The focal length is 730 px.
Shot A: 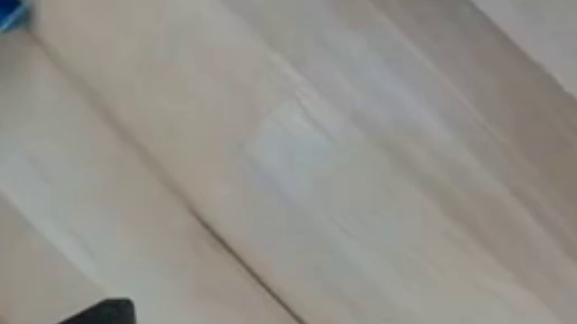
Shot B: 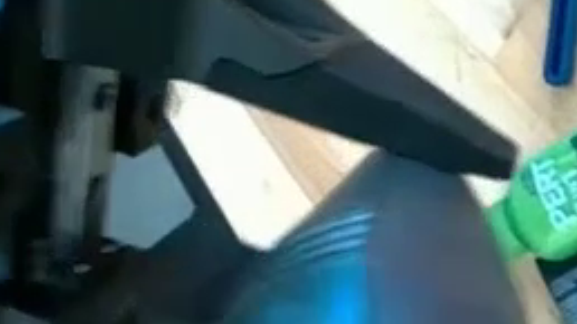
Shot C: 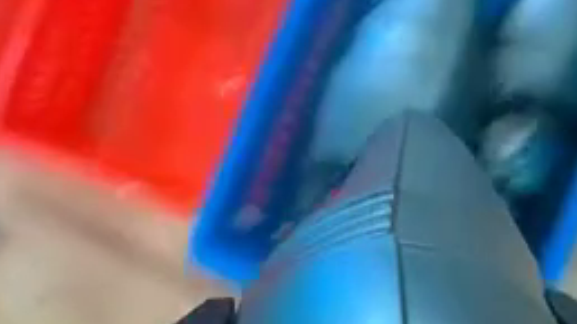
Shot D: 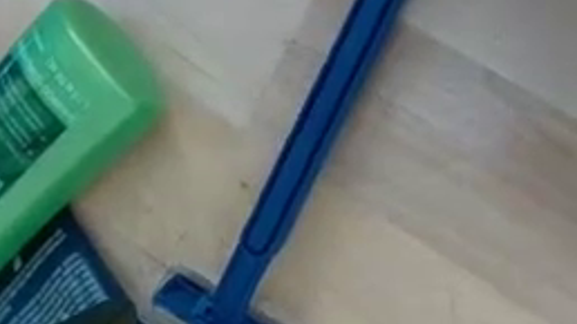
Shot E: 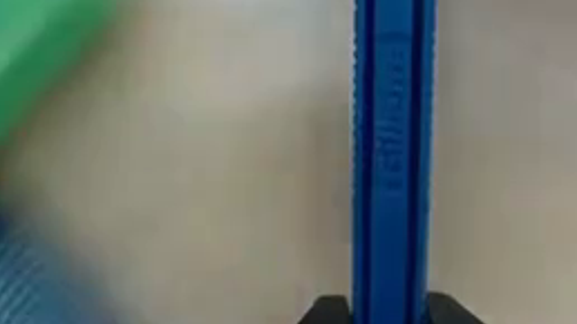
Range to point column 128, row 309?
12.9 centimetres
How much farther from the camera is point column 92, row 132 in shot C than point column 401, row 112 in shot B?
22.3 centimetres
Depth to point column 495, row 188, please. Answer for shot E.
10.9 centimetres
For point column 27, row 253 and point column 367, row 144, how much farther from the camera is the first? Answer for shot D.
2.8 centimetres
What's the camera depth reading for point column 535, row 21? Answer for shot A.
18.1 centimetres
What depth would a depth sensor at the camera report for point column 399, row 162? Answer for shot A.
19.3 centimetres
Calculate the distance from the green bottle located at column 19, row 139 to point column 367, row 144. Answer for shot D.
8.5 centimetres
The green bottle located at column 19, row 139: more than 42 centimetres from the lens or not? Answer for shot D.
No
